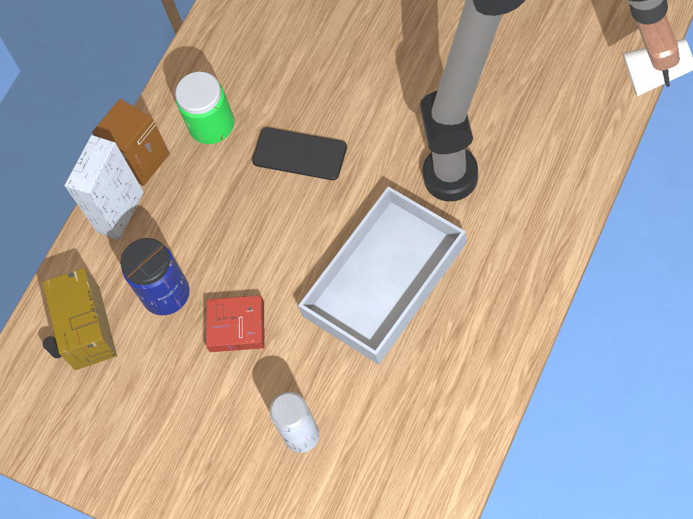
How far is the tray at pixel (382, 274) located from the phone at pixel (299, 153)?
A: 0.25 metres
B: 0.15 metres
C: 0.43 metres
D: 0.09 metres
A: 0.25 metres

More than 1 metre between the camera and the point at (198, 107)?
A: No
B: Yes
B: Yes

How far does the point at (42, 361) lie from the point of view of this shot?
A: 4.43 metres
B: 2.96 metres
C: 1.98 metres
C: 1.98 metres

